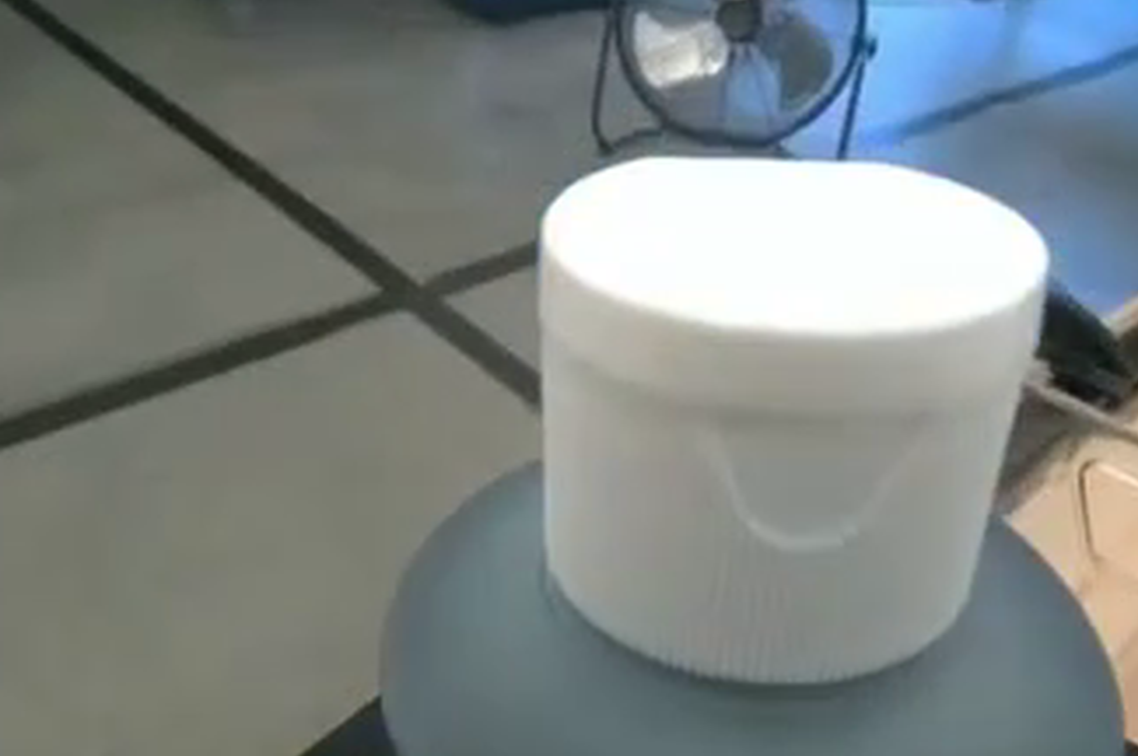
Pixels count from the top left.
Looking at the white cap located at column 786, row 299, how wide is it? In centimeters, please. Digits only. 2.7
